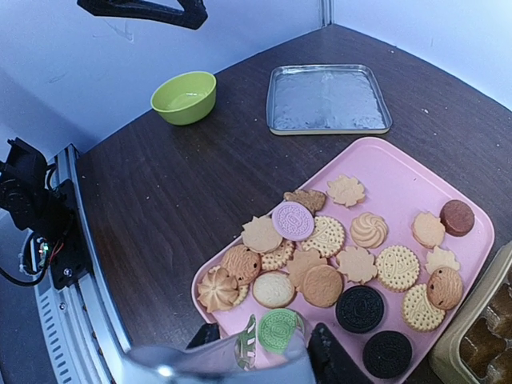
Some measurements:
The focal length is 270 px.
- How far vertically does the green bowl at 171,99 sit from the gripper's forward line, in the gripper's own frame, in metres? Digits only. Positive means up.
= 0.055
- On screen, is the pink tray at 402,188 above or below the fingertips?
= Above.
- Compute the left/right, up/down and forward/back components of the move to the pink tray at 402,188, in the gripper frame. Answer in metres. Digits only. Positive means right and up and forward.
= [0.171, -0.031, 0.213]
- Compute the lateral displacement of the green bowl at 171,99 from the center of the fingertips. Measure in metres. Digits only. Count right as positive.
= -0.159
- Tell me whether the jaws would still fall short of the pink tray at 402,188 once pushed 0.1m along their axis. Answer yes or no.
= Yes.
